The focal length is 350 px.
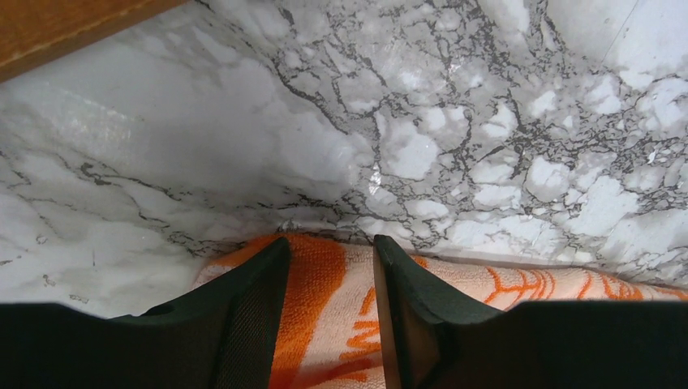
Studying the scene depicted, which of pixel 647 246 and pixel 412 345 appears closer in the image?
pixel 412 345

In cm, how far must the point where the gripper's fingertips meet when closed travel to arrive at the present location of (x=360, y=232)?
2.0

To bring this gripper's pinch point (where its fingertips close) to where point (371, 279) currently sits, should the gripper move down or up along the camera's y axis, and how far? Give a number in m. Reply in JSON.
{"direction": "down", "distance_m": 0.020}

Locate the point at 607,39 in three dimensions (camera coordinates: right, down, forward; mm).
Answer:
(118, -73, 158)

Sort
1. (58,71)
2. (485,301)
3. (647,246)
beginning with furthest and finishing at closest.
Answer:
1. (647,246)
2. (485,301)
3. (58,71)

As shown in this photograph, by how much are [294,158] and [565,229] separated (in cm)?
18.6

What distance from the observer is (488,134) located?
6.35 inches

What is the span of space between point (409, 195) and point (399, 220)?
14 mm

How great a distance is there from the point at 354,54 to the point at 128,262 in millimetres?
113

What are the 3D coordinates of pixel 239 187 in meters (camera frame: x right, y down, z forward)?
(-0.040, -0.004, 0.132)

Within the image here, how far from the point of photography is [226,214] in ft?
0.446

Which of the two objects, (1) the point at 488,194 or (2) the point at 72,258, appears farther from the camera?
(1) the point at 488,194

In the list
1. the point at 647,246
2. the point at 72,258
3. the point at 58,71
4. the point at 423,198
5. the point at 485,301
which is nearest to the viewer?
the point at 58,71

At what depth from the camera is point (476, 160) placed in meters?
0.167

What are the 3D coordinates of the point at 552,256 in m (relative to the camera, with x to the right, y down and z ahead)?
(0.137, 0.038, 0.233)

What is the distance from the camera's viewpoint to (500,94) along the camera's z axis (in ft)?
0.501

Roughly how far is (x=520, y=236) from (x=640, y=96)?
0.315 ft

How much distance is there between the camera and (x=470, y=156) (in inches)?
6.48

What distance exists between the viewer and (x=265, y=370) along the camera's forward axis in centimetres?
10.4

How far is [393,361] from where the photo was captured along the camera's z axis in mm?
98

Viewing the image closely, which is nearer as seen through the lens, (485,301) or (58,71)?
(58,71)

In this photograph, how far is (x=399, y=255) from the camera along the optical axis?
11.7 centimetres

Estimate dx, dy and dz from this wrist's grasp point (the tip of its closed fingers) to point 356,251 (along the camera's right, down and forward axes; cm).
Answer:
(1.2, 0.6, 1.5)

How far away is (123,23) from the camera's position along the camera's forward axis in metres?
0.079

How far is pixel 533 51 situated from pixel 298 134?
0.106 metres

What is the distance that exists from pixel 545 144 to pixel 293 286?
143mm

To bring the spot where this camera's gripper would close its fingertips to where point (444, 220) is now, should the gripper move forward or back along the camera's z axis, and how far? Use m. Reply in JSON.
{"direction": "forward", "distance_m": 0.031}
